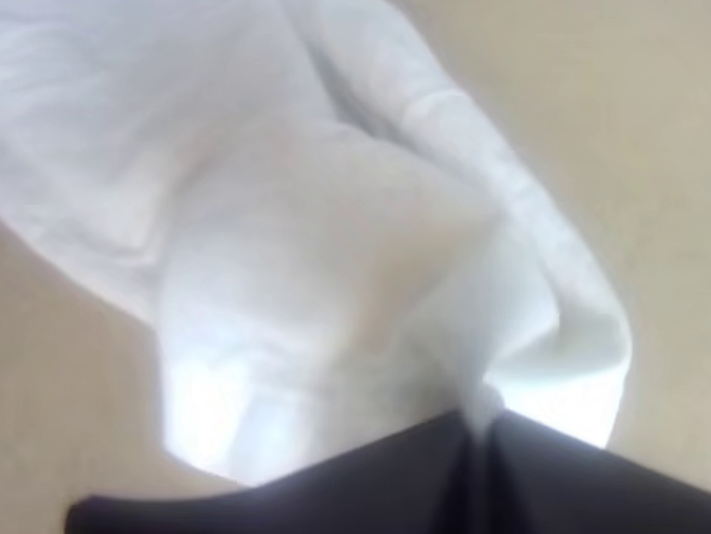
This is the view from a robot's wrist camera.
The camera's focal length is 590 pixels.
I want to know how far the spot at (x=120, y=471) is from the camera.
Depth: 18.4 cm.
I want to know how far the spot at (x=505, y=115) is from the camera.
Depth: 23.5 cm.
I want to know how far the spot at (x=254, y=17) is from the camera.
Depth: 24.7 cm.
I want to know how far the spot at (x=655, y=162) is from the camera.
Depth: 20.8 cm.
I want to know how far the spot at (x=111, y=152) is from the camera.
Depth: 23.0 cm.
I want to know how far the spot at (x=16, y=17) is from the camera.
Depth: 30.8 cm.
